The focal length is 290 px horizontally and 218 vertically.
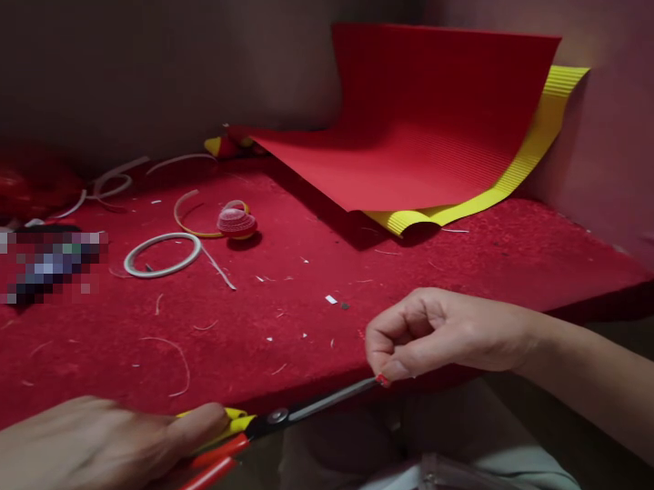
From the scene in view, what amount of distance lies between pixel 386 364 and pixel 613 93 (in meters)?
0.338

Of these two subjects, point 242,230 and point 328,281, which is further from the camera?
point 242,230

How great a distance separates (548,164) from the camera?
30.8cm

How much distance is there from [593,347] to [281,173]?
451 millimetres

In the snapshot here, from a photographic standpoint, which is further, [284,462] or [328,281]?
[284,462]

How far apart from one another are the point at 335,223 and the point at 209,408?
273mm

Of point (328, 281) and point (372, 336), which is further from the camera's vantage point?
point (328, 281)

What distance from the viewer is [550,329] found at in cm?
14.3

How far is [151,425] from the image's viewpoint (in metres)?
0.125

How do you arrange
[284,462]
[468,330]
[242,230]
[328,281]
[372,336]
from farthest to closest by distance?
1. [284,462]
2. [242,230]
3. [328,281]
4. [372,336]
5. [468,330]

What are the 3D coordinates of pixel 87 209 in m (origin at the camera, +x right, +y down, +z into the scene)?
(-0.354, -0.066, 0.477)

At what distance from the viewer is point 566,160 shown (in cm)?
29.3

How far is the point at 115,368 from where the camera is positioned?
251mm

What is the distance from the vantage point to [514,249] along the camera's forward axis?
0.928 feet

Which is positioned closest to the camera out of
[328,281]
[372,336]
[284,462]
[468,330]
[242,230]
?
[468,330]

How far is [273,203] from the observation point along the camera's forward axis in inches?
16.56

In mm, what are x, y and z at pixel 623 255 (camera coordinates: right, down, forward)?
(283, 13, 252)

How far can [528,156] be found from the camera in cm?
31.8

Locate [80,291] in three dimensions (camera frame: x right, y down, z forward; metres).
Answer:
(-0.270, 0.071, 0.337)

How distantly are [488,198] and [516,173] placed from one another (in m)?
0.045

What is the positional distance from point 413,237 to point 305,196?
0.175m

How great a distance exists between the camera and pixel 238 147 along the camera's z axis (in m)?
0.543

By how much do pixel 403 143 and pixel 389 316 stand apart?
0.401 m
